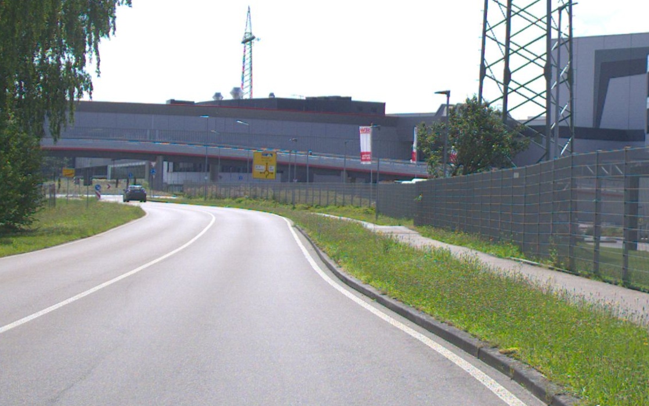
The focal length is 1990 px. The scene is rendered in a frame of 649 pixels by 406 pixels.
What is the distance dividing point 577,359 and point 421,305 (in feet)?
27.4

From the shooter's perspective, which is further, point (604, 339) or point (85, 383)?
point (604, 339)

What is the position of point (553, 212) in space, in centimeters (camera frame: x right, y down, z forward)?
(470, 19, 4070)

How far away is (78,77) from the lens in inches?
2803

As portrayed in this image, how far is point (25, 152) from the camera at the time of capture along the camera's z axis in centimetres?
5517

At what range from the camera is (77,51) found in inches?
2670

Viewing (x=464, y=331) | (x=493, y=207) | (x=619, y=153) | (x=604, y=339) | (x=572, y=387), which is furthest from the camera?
(x=493, y=207)

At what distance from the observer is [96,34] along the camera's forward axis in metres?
67.7

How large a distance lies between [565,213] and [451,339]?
19.4m

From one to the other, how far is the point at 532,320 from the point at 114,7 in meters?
51.6

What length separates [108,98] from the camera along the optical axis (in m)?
73.7

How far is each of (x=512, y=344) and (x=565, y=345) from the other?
2.31ft

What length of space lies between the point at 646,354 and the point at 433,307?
7350mm

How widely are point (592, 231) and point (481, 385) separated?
20.0 meters

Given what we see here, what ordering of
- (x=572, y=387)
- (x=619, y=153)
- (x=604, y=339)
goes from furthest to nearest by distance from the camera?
1. (x=619, y=153)
2. (x=604, y=339)
3. (x=572, y=387)

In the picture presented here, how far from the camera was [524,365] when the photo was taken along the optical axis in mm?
16080

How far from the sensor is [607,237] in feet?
110

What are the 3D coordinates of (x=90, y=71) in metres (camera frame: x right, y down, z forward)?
(-8.31, -4.65, 70.81)

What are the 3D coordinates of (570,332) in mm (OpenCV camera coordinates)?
(2298, 1199, 18511)

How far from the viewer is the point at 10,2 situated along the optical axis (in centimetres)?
4855

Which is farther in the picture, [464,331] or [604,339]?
[464,331]

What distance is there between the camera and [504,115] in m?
79.7
